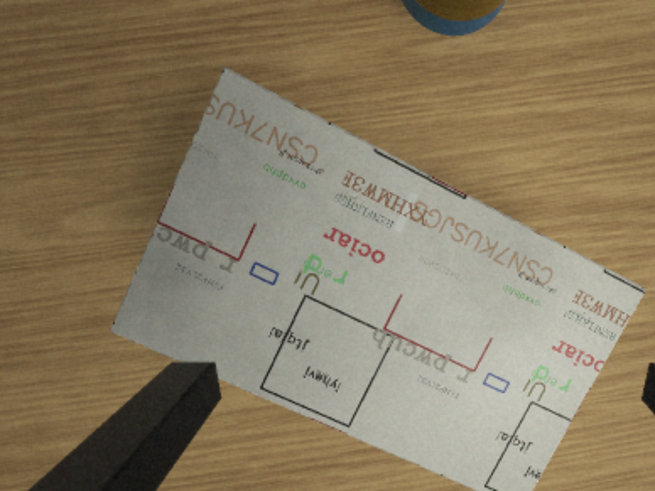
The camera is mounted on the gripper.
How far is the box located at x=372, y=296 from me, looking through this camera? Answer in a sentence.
Seen from the camera, the box located at x=372, y=296 lies at a depth of 132 millimeters.

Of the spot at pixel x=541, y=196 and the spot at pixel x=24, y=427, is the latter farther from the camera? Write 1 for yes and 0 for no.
1

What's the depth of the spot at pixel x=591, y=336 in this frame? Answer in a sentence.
The photo places the spot at pixel x=591, y=336 at a depth of 124 millimeters.

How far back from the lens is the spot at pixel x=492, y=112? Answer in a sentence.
The spot at pixel x=492, y=112 has a depth from the camera of 203 millimeters.

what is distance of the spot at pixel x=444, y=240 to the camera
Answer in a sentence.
The camera sees the spot at pixel x=444, y=240 at a depth of 129 millimeters.

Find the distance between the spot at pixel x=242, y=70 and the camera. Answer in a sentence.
Relative to the camera, the spot at pixel x=242, y=70 sits at a depth of 218 millimeters.

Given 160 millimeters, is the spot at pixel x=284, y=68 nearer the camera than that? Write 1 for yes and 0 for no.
0

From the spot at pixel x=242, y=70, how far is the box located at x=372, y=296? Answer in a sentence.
Going straight from the spot at pixel x=242, y=70 to the box located at x=372, y=296 covers 141 millimeters.

